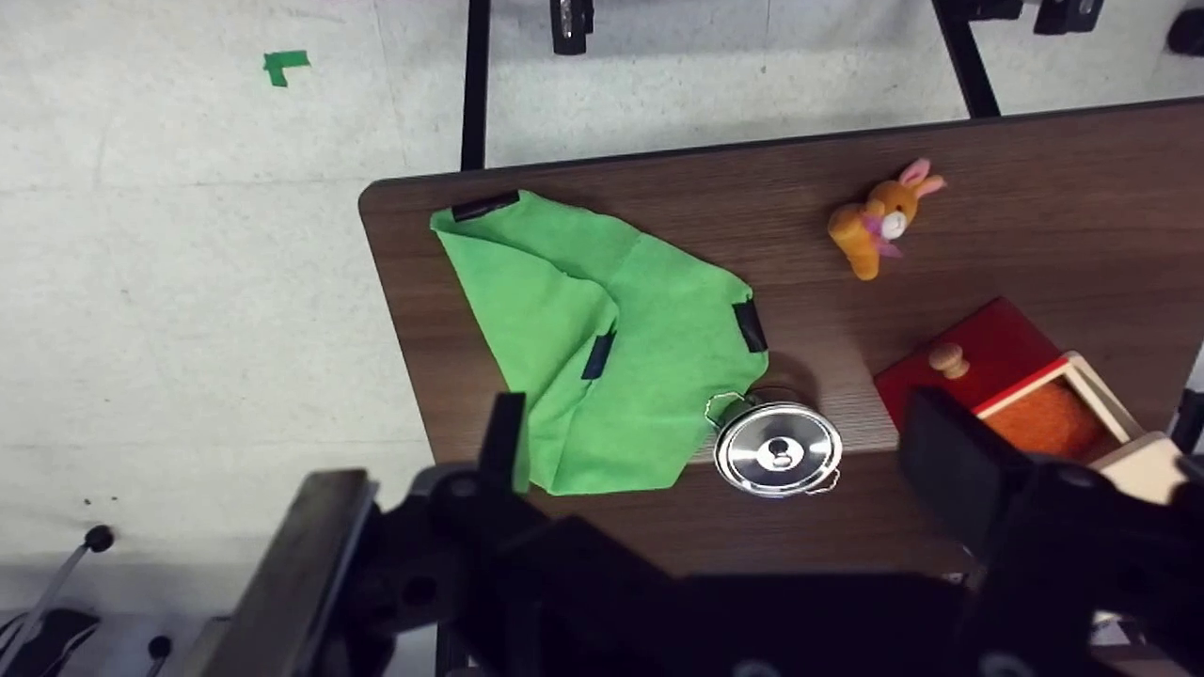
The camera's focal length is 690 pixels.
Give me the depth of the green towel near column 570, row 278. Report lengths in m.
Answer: Roughly 0.514m from the viewpoint.
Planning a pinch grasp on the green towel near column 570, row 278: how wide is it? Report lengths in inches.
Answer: Probably around 7.9in.
